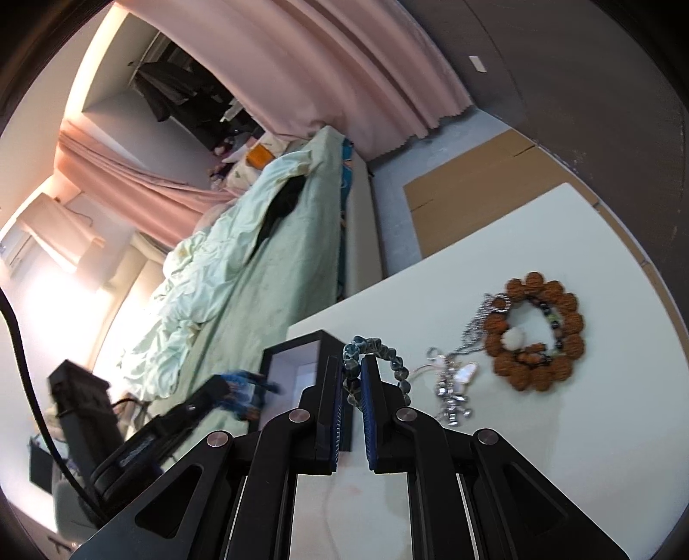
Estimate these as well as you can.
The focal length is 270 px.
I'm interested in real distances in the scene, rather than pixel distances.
direct distance the spot at x=221, y=490–the spot at x=185, y=147: 267cm.
the spot at x=185, y=241 compared to the spot at x=417, y=275, nearer: The spot at x=417, y=275.
farther object (the spot at x=185, y=147 | the spot at x=383, y=182): The spot at x=185, y=147.
